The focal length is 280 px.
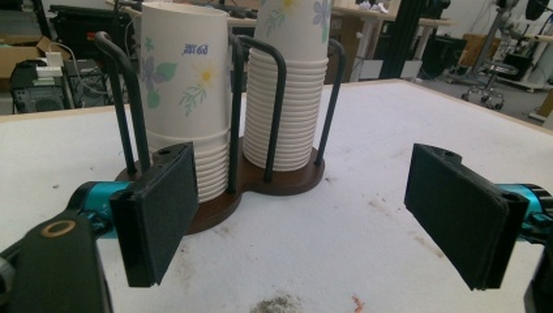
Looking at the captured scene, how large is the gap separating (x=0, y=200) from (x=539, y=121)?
3.709 m

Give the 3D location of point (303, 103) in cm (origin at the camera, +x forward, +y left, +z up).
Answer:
(24.9, -2.3, 4.6)

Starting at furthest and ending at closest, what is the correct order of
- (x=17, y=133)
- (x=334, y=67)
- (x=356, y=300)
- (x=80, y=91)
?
(x=334, y=67)
(x=80, y=91)
(x=17, y=133)
(x=356, y=300)

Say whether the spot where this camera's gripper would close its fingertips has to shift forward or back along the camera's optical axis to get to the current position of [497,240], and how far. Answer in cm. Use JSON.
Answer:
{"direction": "back", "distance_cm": 4.8}

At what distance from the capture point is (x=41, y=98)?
1.175 metres

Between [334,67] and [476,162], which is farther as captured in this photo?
[334,67]

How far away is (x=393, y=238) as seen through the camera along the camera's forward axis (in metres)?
0.236

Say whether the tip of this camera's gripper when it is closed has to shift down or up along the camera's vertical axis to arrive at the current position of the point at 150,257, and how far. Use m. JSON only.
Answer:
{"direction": "down", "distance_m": 0.017}

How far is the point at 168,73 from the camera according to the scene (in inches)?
6.91

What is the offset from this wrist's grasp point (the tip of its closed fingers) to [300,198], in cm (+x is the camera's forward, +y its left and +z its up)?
(15.3, -1.3, -3.2)

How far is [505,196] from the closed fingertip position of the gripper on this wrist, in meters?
0.065

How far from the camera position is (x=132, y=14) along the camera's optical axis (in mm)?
1316

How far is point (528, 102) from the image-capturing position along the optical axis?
3.277 m

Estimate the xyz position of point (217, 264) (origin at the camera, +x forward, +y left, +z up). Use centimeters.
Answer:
(19.3, 4.1, -7.4)

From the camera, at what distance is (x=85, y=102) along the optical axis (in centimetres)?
142.7

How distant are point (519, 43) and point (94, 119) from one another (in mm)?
5130

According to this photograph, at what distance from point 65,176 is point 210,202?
140 millimetres

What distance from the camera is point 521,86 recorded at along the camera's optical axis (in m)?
3.798

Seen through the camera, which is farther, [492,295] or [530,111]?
[530,111]

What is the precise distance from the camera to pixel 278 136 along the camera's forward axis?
260mm

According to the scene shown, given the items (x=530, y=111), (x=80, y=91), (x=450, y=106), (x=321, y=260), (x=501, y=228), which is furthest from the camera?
(x=530, y=111)

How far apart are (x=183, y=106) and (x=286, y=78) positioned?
0.259 ft

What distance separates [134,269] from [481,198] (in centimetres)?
8.7

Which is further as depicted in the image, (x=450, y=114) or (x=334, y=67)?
(x=334, y=67)

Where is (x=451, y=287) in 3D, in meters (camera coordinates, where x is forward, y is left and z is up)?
(0.200, -0.125, -0.093)

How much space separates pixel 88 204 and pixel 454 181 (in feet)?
0.327

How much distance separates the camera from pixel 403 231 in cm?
24.3
